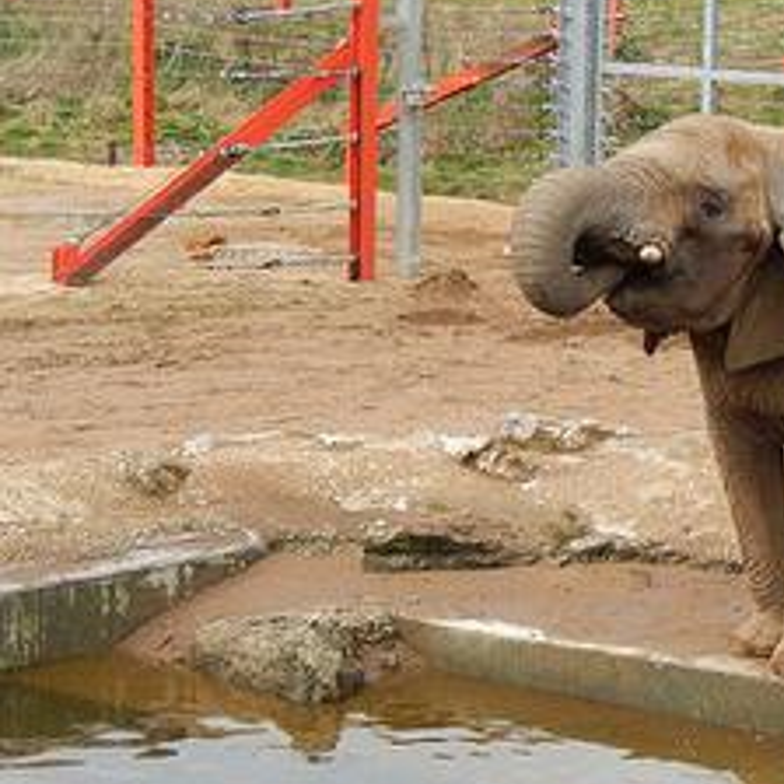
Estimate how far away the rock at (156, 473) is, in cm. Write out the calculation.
Edges: (121, 474), (191, 471)
True span ~ 25.5 cm
Apparent span = sqrt((191 - 121)**2 + (474 - 471)**2) = 70 px
Focal length ~ 4000 px
Distance from the camera = focal length * true span / apparent span = 4000 * 25.5 / 70 = 1457.1 cm
